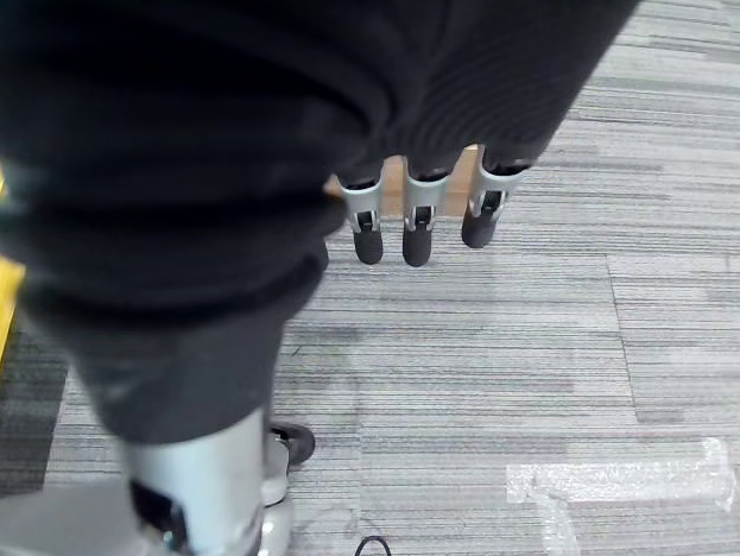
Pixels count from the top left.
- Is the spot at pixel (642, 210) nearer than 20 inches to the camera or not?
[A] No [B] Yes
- A
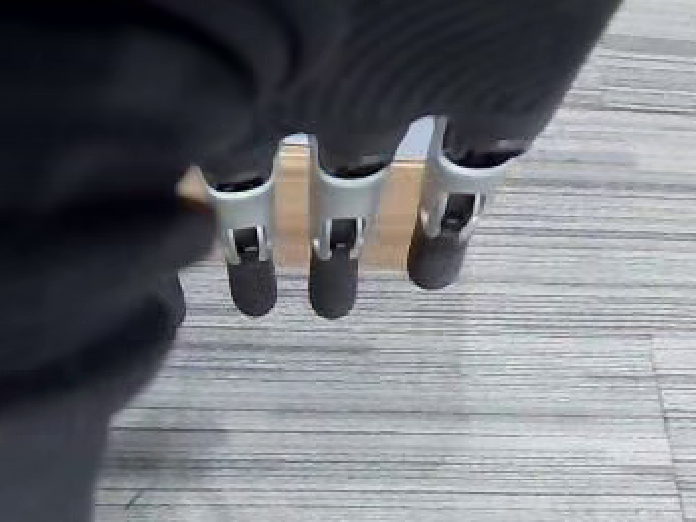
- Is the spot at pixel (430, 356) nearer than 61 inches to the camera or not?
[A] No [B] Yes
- B
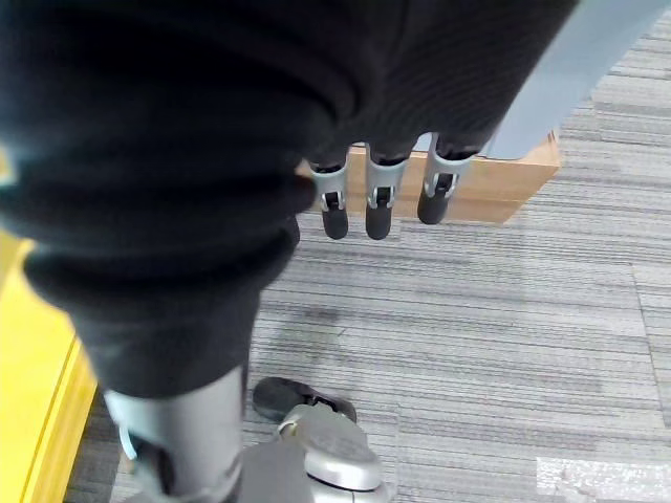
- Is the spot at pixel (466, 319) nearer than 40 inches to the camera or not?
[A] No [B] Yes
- B
